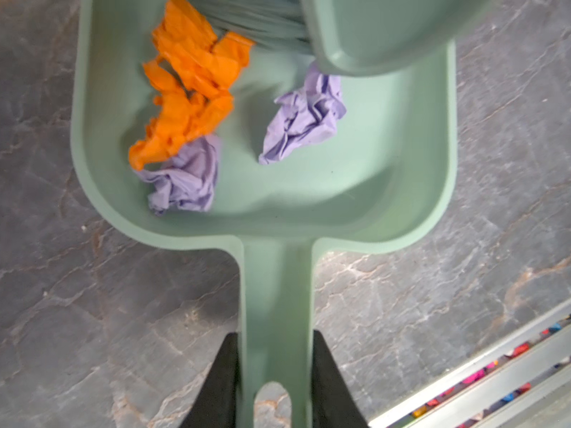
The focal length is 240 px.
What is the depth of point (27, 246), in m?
0.107
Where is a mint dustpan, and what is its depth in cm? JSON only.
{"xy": [359, 192], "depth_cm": 11.9}
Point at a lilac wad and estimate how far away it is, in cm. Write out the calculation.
Pixel: (302, 125)
Edge pixels: (277, 98), (321, 142)
Size in the image = √((321 − 277)² + (142 − 98)²) = 62 px
Physical size ≈ 2.5 cm
Distance = focal length × physical size ÷ size in the image = 240 × 2.5 ÷ 62 = 9.7 cm
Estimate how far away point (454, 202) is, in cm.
13.6
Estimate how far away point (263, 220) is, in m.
0.114
